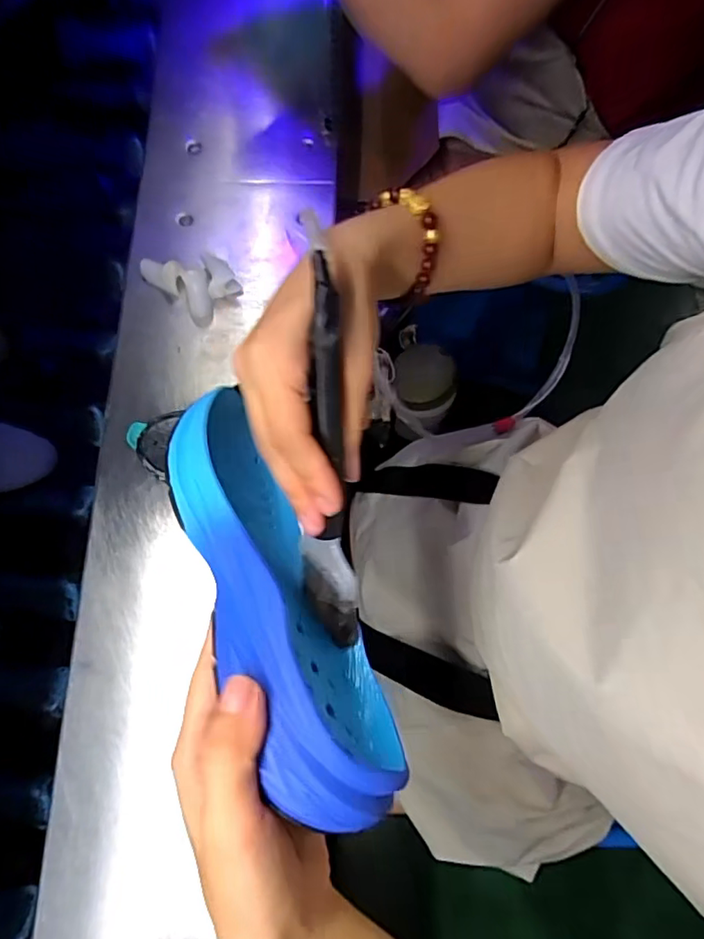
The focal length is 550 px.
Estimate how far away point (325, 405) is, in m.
0.237
